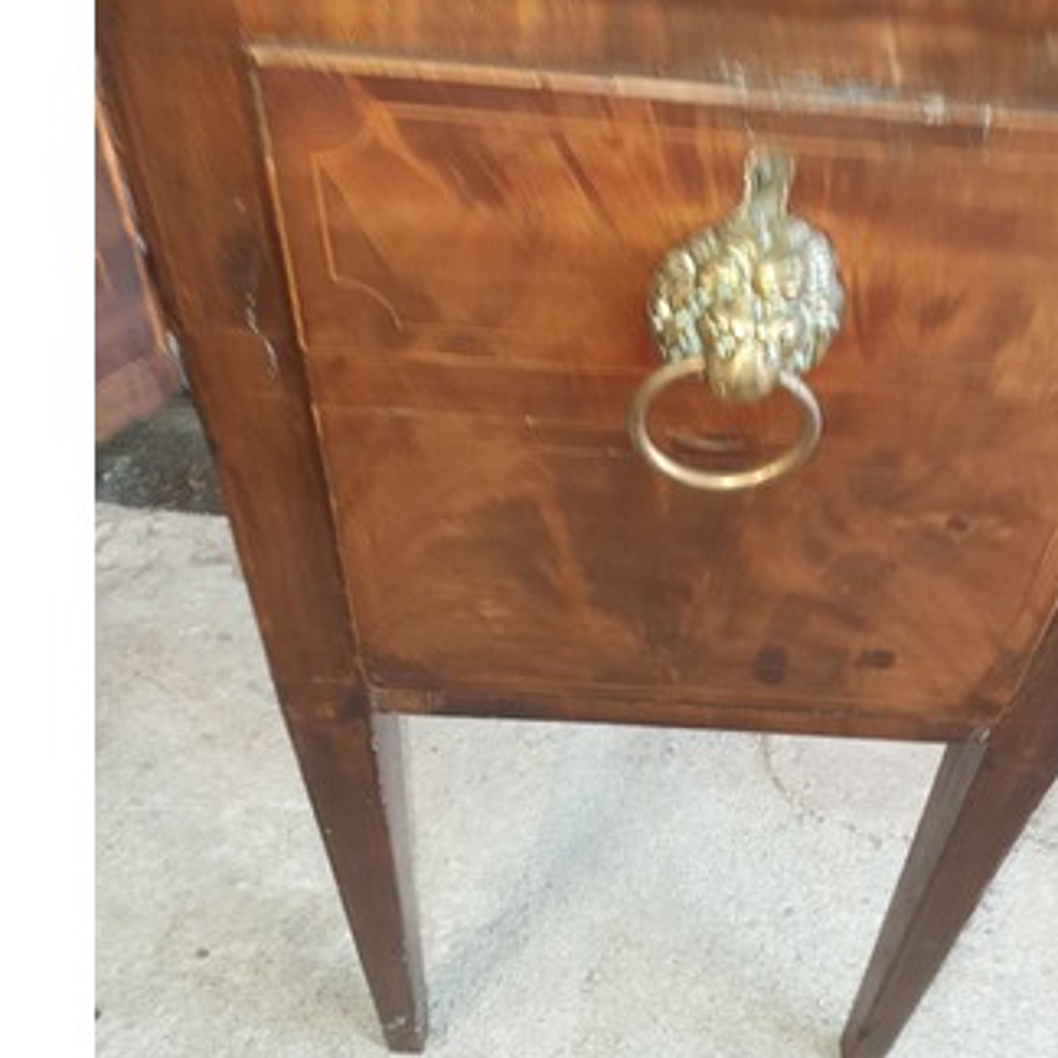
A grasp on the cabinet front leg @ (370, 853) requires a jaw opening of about 0.05 meters.
